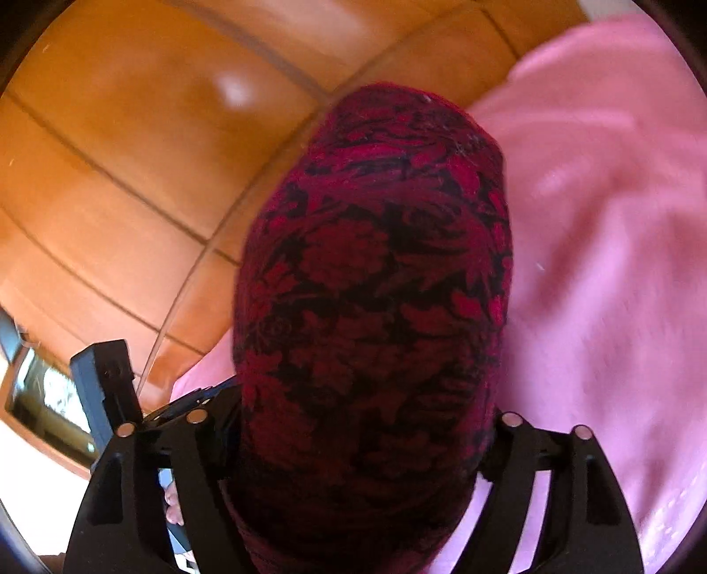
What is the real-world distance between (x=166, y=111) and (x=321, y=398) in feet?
1.934

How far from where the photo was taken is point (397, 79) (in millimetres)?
397

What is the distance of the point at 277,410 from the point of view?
63mm

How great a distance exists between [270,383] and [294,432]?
14mm

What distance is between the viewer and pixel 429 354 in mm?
61

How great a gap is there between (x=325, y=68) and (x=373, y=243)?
0.506 meters

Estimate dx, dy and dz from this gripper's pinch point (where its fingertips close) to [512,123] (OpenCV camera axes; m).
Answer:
(0.201, -0.253, 0.120)

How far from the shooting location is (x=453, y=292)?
0.064 metres

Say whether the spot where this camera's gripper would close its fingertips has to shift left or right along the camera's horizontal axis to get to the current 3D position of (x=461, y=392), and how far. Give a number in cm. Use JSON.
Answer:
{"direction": "right", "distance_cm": 2.5}

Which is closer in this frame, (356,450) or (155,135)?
(356,450)

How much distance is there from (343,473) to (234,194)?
570 millimetres

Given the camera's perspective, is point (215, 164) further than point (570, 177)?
Yes

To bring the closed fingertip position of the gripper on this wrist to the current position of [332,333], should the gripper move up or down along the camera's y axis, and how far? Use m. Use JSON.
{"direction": "up", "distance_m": 0.028}

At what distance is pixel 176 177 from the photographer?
1.462 ft

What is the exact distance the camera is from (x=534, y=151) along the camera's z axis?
0.200 metres

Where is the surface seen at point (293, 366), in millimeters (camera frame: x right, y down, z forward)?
(-14, 17, 64)

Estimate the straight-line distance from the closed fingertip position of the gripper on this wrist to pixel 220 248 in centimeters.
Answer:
55.9

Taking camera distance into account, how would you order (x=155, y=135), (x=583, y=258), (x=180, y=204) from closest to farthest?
(x=583, y=258), (x=155, y=135), (x=180, y=204)

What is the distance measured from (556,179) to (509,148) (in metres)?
0.089

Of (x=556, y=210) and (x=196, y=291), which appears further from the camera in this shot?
(x=196, y=291)

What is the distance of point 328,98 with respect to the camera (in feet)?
1.352

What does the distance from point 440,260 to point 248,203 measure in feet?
1.803

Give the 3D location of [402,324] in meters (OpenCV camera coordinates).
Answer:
(0.011, 0.007, 0.062)

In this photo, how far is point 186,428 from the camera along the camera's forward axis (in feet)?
0.217

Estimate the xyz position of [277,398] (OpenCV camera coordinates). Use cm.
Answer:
(-1.9, 2.6, 6.4)

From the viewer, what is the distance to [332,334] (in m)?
0.063

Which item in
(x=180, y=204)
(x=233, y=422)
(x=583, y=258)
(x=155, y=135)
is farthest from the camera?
(x=180, y=204)
